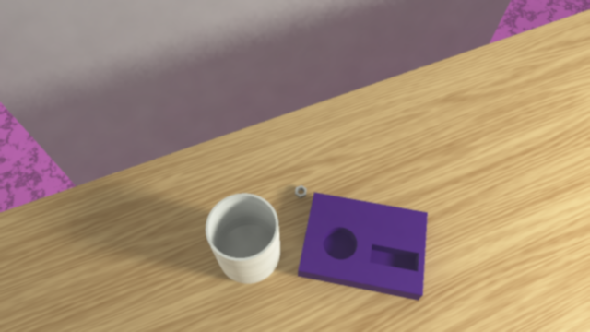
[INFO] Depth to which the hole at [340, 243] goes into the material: 1.2 centimeters
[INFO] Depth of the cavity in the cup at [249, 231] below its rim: 5.4 centimeters
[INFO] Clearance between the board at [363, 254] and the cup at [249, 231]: 1.8 centimeters
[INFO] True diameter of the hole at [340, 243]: 2.8 centimeters
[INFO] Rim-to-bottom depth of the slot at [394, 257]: 1.2 centimeters
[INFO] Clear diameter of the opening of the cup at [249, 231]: 4.9 centimeters
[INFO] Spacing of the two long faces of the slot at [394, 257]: 1.5 centimeters
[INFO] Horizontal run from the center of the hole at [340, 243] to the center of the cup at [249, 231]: 7.4 centimeters
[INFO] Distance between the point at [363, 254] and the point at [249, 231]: 9.7 centimeters
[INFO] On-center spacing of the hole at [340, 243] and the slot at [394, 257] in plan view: 4.4 centimeters
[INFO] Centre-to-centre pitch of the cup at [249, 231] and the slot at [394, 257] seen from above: 11.7 centimeters
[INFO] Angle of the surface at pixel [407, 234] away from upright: 90 deg
